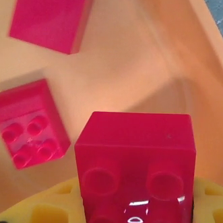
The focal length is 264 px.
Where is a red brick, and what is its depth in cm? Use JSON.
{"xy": [135, 163], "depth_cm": 6.5}
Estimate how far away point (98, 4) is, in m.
0.159
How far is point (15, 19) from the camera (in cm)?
12.9
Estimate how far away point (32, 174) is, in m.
0.184
